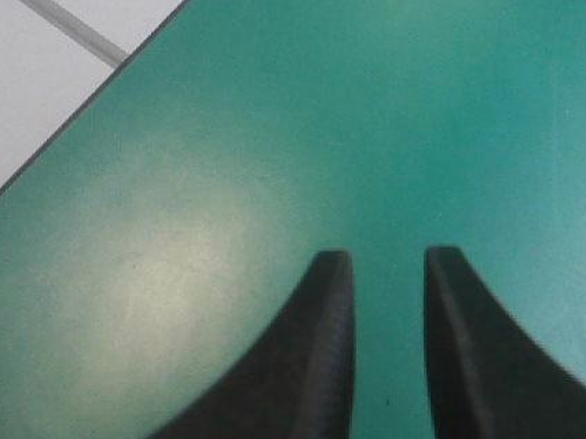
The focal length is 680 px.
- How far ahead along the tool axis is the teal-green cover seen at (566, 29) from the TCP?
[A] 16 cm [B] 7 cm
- [A] 16 cm
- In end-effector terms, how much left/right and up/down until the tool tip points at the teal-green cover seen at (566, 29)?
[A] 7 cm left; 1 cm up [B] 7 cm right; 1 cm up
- [B] 7 cm right; 1 cm up
